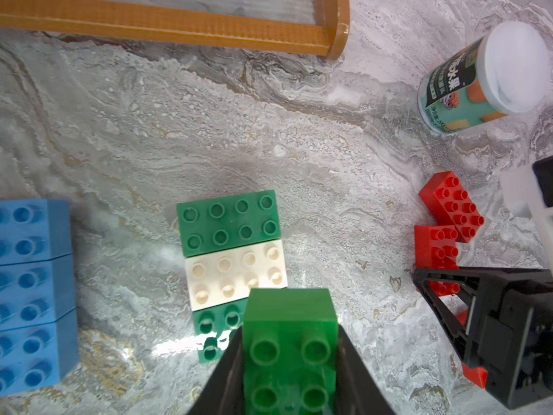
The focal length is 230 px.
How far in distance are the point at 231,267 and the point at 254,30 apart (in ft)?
0.529

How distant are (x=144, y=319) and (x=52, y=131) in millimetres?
139

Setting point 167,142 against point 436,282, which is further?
point 436,282

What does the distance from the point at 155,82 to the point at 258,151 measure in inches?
3.55

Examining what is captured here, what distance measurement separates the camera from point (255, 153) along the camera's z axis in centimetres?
19.8

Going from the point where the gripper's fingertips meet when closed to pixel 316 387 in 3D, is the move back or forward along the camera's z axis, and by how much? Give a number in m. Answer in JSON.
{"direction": "back", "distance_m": 0.022}

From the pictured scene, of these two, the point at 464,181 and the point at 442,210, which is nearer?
the point at 442,210

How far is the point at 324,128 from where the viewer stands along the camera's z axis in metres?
0.211

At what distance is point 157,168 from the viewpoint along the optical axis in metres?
0.182

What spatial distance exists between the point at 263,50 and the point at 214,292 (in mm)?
185

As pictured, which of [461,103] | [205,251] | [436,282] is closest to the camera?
[205,251]

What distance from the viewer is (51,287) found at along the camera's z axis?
0.442ft

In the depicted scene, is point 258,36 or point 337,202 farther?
point 337,202

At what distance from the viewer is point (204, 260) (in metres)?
0.152

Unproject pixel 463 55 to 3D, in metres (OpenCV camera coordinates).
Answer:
(0.159, -0.121, 0.186)

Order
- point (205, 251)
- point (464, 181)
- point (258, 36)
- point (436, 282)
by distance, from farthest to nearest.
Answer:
point (464, 181)
point (436, 282)
point (258, 36)
point (205, 251)

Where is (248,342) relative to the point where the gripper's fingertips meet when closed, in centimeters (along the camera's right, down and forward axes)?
(-1.5, -0.7, -1.8)

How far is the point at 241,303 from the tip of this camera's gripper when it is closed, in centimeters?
6.8

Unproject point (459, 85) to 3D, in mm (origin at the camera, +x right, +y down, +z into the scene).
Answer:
(156, -98, 188)

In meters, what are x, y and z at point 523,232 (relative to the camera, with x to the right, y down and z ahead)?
(0.302, 0.029, 0.266)

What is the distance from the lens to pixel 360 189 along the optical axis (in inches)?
8.62

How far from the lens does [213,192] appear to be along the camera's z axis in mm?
191

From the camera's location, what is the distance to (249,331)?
0.256 ft

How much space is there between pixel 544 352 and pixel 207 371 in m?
0.225

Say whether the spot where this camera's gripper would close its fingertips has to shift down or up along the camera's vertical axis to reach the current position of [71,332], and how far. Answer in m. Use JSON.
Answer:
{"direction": "down", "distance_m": 0.021}

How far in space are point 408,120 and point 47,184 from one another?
0.305 meters

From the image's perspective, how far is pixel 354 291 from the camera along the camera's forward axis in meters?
0.217
